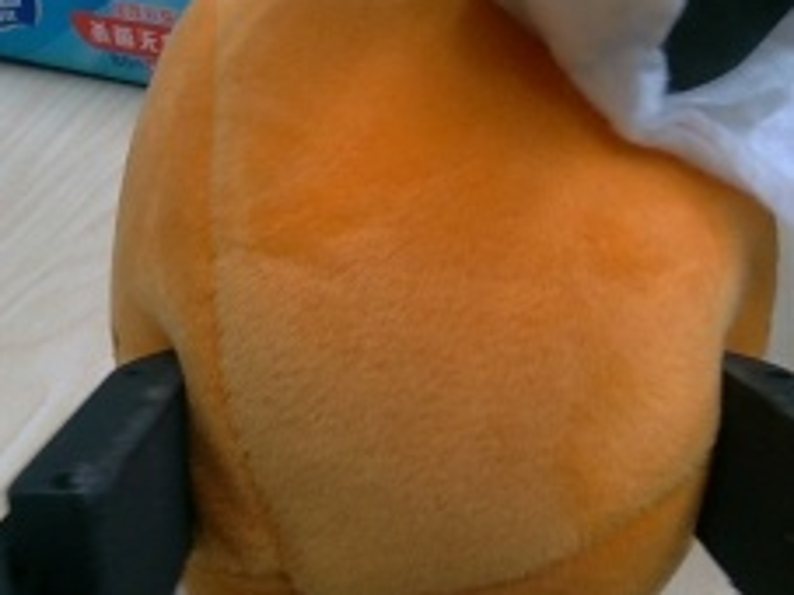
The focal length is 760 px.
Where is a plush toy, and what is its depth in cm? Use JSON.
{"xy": [452, 285], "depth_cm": 7.5}
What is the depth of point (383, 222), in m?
0.077
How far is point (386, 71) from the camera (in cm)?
7.9
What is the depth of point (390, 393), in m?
0.074
